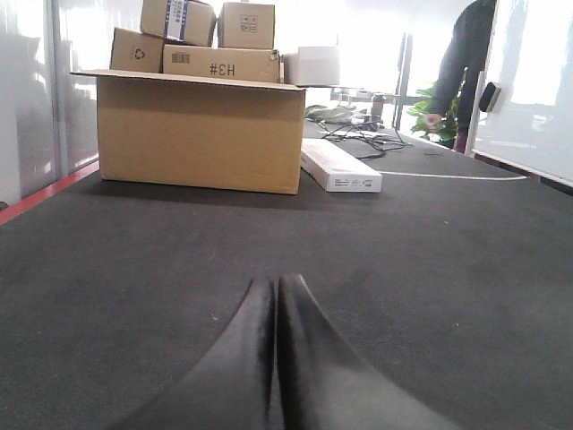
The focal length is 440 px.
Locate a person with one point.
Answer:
(462,67)

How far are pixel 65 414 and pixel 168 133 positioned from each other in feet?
2.288

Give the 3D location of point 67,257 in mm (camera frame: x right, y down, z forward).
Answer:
(-287, 84, 604)

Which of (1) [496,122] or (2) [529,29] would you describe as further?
(1) [496,122]

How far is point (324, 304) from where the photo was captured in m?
0.528

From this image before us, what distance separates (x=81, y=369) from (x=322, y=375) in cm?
38.3

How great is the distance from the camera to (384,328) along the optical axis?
1.594ft

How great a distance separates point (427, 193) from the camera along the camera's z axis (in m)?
1.125

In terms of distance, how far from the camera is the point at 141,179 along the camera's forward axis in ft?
3.275

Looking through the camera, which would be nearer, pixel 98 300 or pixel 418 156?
pixel 98 300

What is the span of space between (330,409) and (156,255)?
0.601 metres

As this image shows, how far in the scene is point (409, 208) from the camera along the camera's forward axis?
3.205ft

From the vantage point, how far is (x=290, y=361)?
0.087m

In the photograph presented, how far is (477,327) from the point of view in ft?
1.654

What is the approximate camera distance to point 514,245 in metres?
0.786

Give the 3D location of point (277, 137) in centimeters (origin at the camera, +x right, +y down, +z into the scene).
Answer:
(-0.2, -12.7, 96.4)

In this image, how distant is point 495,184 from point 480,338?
908 millimetres

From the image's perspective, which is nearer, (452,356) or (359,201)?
(452,356)
